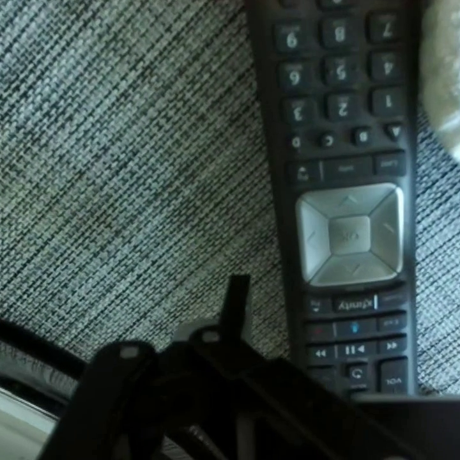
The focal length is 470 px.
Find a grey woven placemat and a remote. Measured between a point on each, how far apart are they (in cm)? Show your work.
Grey woven placemat: at (72, 200), depth ≈ 17.2 cm
Remote: at (333, 45), depth ≈ 13.1 cm
Offset in the image plane ≈ 10.0 cm
Depth offset = 17.2 - 13.1 = 4.1 cm
Total distance = √(offset in the image plane² + depth offset²) = √(10.0² + 4.1²) = 10.8 cm
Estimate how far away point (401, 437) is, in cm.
8.1
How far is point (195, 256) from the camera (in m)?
0.184
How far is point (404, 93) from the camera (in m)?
0.137
